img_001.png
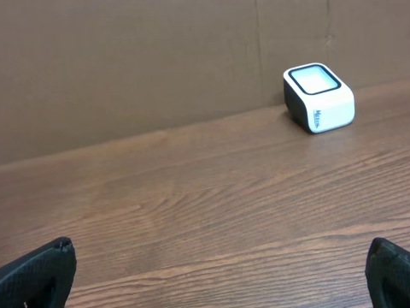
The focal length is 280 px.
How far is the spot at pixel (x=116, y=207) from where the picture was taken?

approximately 16.3 in

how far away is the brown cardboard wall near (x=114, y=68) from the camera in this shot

approximately 22.5 in

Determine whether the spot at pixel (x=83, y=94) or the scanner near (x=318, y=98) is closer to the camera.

the scanner near (x=318, y=98)

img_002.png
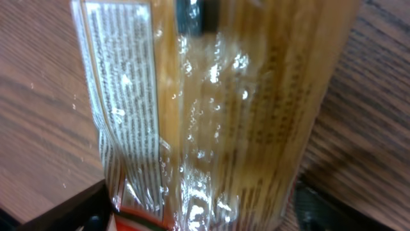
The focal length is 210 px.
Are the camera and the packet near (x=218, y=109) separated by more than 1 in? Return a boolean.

true

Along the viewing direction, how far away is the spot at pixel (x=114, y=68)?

approximately 2.4 in

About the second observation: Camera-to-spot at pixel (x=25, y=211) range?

approximately 8.3 in

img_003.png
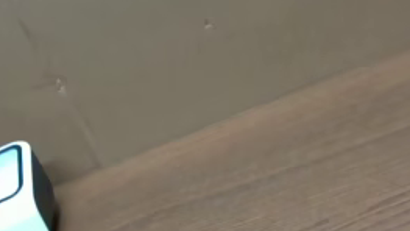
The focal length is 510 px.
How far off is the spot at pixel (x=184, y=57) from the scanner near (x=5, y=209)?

approximately 10.6 in

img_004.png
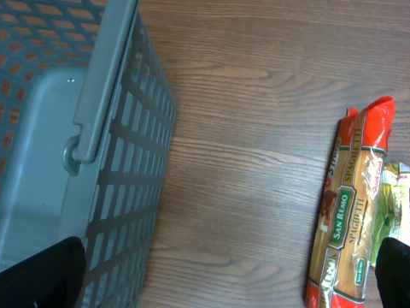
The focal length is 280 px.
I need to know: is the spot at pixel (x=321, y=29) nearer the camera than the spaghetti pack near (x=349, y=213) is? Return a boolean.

false

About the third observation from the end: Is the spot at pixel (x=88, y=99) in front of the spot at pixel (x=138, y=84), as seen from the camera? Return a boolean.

false

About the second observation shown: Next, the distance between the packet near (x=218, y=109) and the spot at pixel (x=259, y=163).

approximately 0.9 in

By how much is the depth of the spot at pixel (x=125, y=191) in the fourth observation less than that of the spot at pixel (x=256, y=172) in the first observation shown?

6.6 in

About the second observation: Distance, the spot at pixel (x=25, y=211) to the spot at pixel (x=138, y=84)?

approximately 9.7 in

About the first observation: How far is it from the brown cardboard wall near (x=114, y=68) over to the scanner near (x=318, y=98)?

approximately 15.8 in

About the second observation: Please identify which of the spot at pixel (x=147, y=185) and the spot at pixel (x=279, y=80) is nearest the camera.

the spot at pixel (x=279, y=80)

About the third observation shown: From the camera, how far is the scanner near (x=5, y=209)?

approximately 19.6 in

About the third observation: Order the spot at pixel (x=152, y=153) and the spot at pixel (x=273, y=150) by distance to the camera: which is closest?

the spot at pixel (x=273, y=150)

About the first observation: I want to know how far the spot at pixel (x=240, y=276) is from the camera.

approximately 10.8 in

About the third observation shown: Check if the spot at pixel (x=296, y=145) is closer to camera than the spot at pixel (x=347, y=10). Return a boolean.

true

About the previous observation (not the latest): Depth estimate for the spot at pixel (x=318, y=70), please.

approximately 24.8 in

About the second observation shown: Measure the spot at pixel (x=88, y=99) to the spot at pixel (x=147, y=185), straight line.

approximately 2.7 in

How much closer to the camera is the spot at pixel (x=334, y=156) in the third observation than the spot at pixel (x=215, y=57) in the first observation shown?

3.8 in

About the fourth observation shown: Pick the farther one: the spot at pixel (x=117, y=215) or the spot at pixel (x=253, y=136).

the spot at pixel (x=253, y=136)

